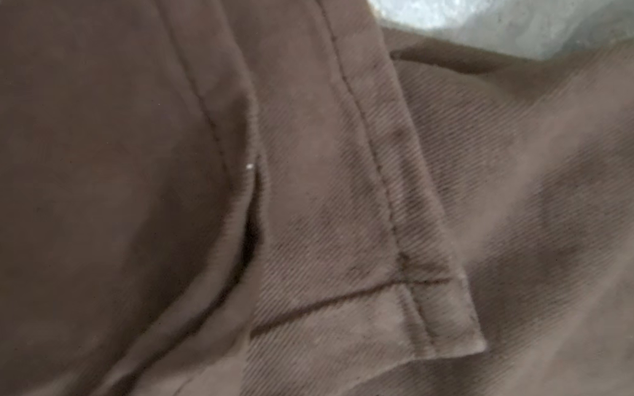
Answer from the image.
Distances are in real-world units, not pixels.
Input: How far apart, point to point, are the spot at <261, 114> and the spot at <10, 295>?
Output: about 7.8 centimeters
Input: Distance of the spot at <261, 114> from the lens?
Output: about 11.3 centimeters
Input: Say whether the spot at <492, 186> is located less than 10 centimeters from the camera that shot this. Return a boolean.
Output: false
